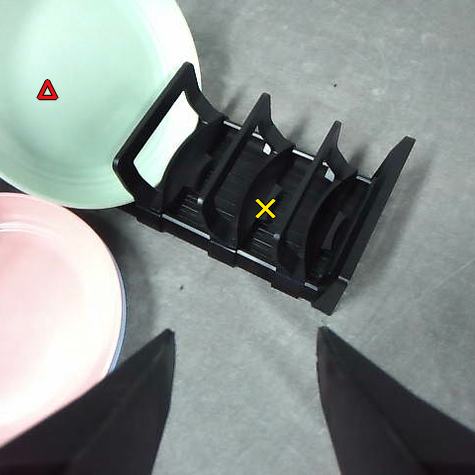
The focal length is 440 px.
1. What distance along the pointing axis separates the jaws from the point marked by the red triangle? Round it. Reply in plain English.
Around 24 cm to go.
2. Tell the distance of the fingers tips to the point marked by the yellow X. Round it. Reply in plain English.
My estimate: 24 cm.
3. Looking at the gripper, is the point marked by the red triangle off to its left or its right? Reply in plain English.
Left!
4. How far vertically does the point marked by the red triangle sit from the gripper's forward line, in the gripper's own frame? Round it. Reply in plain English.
Target offset 5 cm up.
